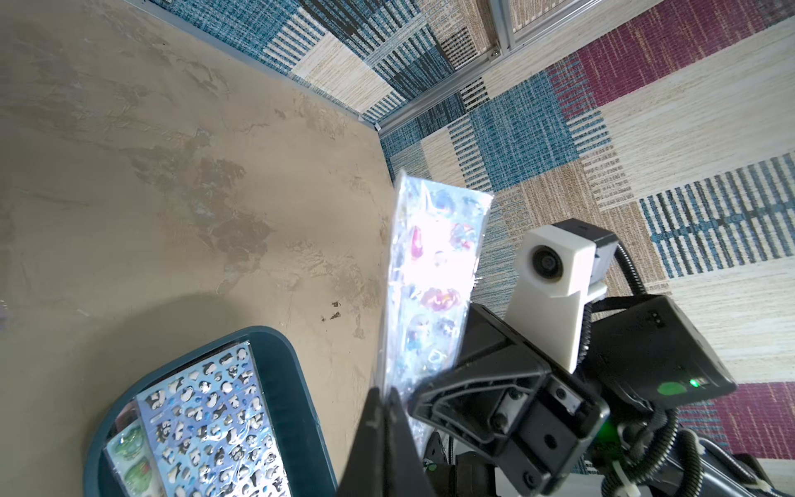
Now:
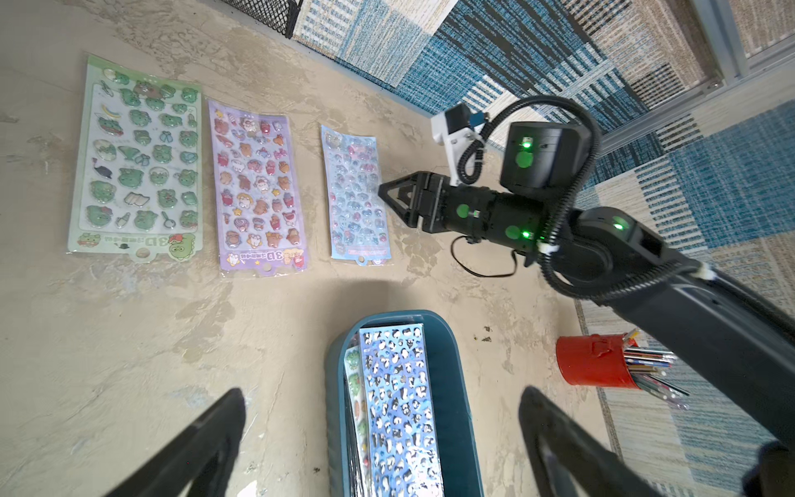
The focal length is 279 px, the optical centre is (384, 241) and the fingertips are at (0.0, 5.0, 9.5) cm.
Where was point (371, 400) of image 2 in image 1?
[175, 480]
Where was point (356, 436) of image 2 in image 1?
out of view
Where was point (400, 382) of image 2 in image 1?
[224, 425]
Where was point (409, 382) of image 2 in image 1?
[238, 418]
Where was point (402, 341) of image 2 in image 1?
[221, 374]
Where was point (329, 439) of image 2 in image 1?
out of view
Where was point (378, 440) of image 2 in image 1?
out of view
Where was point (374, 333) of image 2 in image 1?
[169, 386]
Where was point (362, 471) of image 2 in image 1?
out of view
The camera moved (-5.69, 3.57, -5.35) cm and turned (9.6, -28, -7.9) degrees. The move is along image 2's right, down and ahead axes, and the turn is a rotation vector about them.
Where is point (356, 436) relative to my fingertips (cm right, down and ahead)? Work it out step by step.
In image 1: out of view, so can't triangulate
Estimated depth ≈ 27.5 cm
Right of the camera ≈ -2.8 cm
Down from the camera ≈ 18.1 cm
From the fingertips = (right, down, depth) - fingertips = (-2.8, 18.1, 27.5) - (0.0, 5.0, 9.5) = (-2.8, 13.1, 18.0) cm
If I closed now, would that point be between the fingertips? no
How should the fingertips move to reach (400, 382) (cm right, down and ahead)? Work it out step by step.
In image 1: (224, 425)
Lens distortion: small
With the camera's turn undone = (224, 425) rotated by (-9.6, 28, 7.9) degrees = (342, 448)
Disparity in y = 448 - 382 = 66 px
Pixels from centre = 448 - 241 = 207 px
Depth = (focal length · move down - pixels from centre · move ahead) / disparity = (279 · 3.57 - 207 · (-5.35)) / 66 = (996.03 - (-1107.45)) / 66 = 2103.48 / 66 = 31.9 cm
Right of the camera ≈ 1.8 cm
Down from the camera ≈ 15.2 cm
From the fingertips = (right, down, depth) - fingertips = (1.8, 15.2, 31.9) - (0.0, 5.0, 9.5) = (1.8, 10.2, 22.4) cm
If I closed now, would that point be between the fingertips? no
